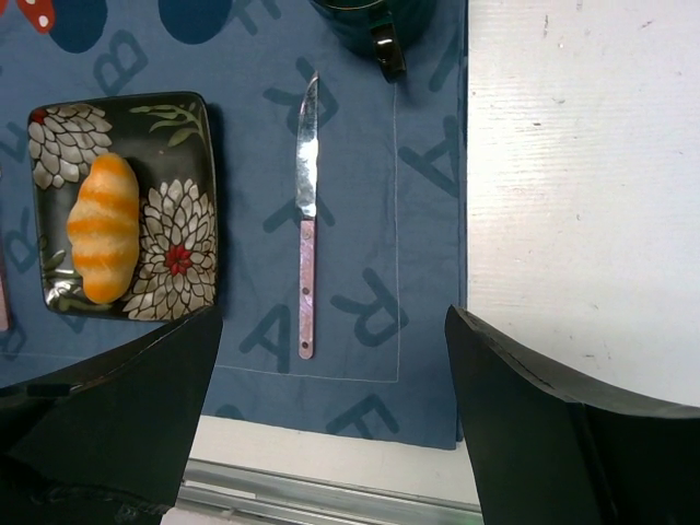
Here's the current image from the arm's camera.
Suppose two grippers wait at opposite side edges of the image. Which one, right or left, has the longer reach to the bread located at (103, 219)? Right
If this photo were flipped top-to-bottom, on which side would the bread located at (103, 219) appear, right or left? Left
